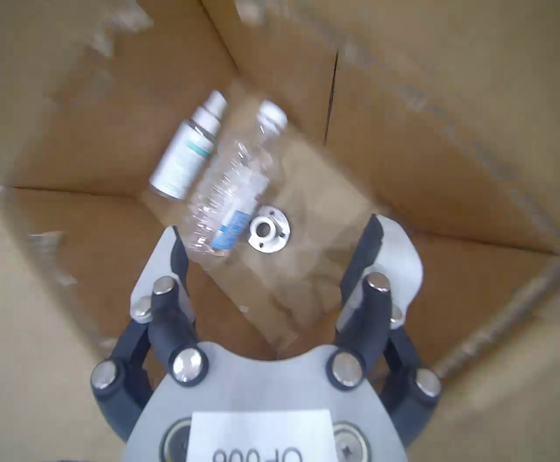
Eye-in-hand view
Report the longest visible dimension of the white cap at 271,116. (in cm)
approx. 2.7 cm
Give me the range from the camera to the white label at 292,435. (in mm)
approx. 48 mm
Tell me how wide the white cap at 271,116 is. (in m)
approx. 0.019 m
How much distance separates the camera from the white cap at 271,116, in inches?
approx. 7.2 in
